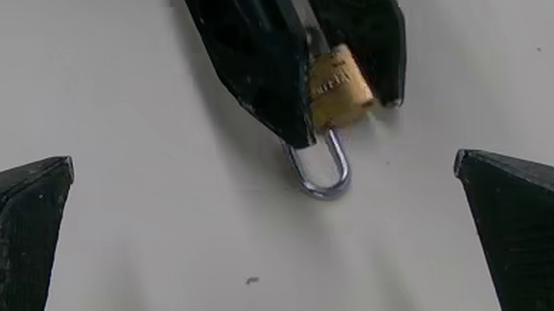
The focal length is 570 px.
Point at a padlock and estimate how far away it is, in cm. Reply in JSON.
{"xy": [337, 86], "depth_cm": 18.6}
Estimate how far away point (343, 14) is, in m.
0.202
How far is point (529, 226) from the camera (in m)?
0.080
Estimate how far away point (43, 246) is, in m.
0.088
